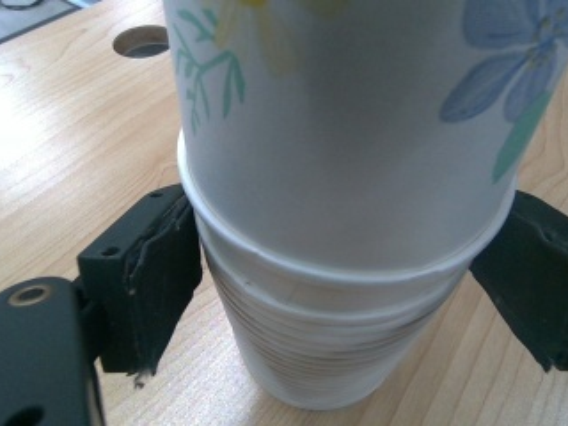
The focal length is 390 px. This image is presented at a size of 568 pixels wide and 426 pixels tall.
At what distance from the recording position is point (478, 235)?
0.210ft

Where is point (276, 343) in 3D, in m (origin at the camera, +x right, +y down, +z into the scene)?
(-0.002, 0.029, 0.086)

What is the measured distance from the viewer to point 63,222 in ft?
0.695

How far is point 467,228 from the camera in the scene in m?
0.060

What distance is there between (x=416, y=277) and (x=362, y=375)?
0.053m

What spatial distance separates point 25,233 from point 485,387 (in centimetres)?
23.4

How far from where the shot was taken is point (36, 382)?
5.1 cm

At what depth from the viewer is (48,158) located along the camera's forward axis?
240 mm

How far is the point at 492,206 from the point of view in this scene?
6.0 cm

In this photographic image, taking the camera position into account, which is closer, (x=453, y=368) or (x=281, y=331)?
(x=281, y=331)

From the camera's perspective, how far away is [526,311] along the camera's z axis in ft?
0.246

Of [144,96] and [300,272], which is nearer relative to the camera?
[300,272]

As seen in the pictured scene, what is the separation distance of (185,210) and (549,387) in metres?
0.167

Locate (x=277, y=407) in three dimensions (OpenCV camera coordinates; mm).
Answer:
(-2, 78, 154)

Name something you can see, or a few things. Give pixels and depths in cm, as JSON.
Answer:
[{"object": "flowered cup", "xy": [345, 134], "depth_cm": 4.5}]

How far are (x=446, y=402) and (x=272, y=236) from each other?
13.6cm

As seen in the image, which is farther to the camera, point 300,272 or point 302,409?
point 302,409

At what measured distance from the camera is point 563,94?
0.271 m
